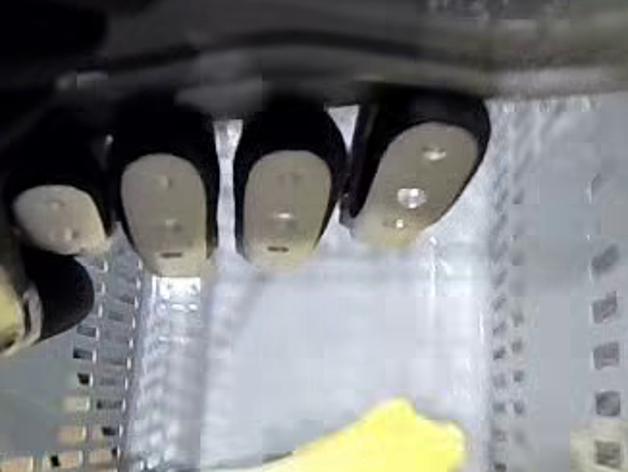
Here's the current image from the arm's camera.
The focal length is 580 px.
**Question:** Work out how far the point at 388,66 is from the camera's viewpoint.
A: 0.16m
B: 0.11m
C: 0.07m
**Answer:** C

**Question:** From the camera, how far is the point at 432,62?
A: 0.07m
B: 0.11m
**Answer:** A

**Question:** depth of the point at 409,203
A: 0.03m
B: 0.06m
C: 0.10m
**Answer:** C

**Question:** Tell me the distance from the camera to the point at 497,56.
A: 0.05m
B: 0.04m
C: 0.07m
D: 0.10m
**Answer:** C

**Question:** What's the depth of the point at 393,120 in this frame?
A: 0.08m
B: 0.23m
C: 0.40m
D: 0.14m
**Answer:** A

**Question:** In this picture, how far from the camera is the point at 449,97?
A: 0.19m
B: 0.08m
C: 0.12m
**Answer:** B

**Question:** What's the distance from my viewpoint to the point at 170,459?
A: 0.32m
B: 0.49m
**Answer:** A

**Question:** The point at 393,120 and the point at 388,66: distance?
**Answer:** 0.01m.

